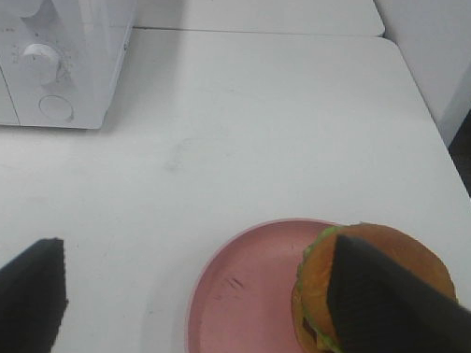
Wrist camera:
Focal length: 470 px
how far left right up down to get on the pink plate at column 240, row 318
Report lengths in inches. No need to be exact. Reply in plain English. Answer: Needs 2 inches to the right and 8 inches down to point at the pink plate at column 240, row 318.
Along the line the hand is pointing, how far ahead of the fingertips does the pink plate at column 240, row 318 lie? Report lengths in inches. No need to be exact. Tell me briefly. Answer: 9 inches from the fingertips.
